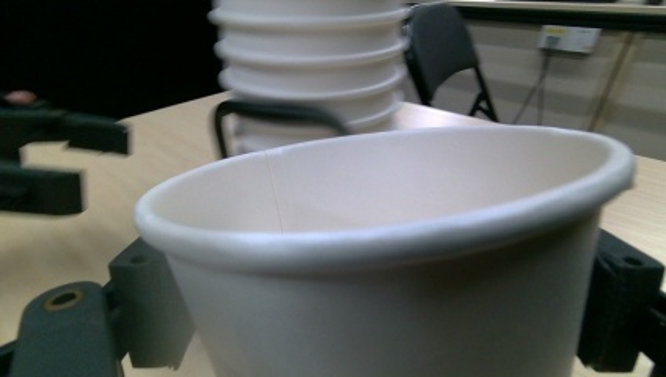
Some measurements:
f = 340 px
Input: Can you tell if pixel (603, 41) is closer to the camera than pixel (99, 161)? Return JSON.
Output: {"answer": false}
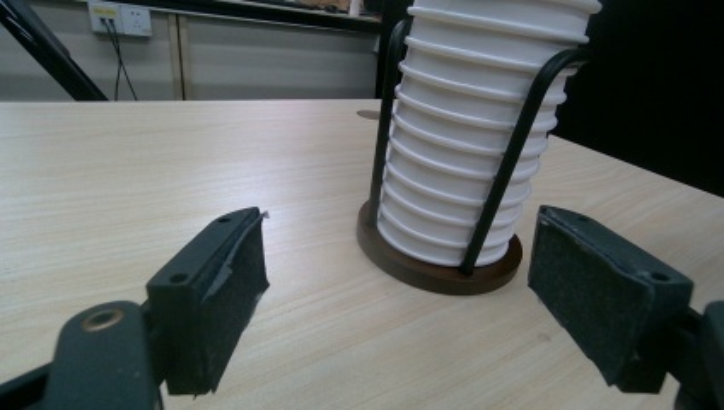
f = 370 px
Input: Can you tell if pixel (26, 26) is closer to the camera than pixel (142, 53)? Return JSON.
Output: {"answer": true}
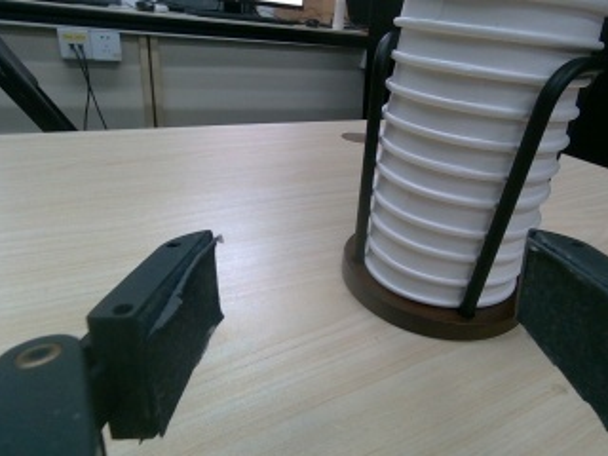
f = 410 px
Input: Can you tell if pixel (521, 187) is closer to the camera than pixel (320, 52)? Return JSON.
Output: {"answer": true}
